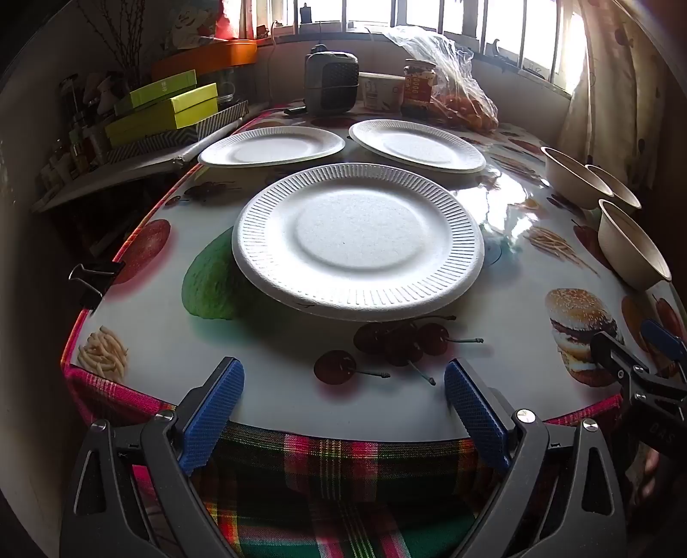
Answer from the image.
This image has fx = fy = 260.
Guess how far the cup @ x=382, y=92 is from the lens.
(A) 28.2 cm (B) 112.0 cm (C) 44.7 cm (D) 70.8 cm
C
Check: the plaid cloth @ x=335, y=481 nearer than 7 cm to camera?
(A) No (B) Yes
A
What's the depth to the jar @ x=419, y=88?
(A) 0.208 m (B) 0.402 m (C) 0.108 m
B
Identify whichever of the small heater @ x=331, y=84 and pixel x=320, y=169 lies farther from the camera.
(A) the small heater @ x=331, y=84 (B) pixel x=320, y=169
A
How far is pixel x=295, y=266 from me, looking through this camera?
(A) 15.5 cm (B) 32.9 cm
A
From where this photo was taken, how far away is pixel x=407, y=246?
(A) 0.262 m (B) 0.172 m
B
